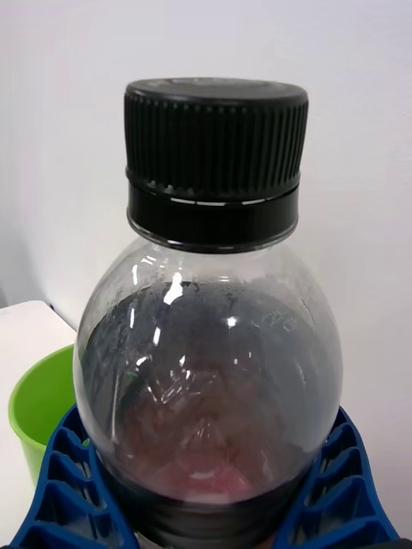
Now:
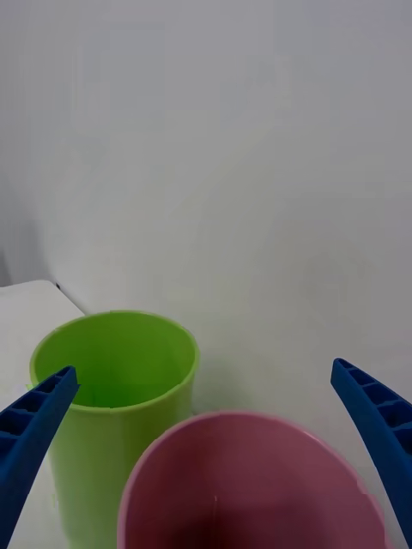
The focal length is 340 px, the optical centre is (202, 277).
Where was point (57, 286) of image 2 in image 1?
[51, 306]
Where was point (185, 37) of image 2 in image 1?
[156, 54]
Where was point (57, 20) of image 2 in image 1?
[31, 41]
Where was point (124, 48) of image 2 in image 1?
[97, 67]
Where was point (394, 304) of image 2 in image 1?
[383, 323]
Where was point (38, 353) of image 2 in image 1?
[17, 392]
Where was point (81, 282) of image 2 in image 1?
[73, 302]
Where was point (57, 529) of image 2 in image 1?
out of view
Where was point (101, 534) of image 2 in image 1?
out of view
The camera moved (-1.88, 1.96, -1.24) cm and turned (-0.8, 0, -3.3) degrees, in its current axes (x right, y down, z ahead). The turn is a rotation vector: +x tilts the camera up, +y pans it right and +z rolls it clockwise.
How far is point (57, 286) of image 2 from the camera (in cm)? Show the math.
Same point in image 1: (51, 306)
Lens distortion: small
Corrected for the turn = (51, 306) rotated by (0.8, 0, 3.3) degrees = (50, 292)
Disparity in x = 50 − 57 = -7 px, too small to triangulate
Depth ≈ 95.6 cm
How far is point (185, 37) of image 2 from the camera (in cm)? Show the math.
Same point in image 1: (156, 54)
Lens distortion: too large to triangulate
Depth ≈ 40.1 cm
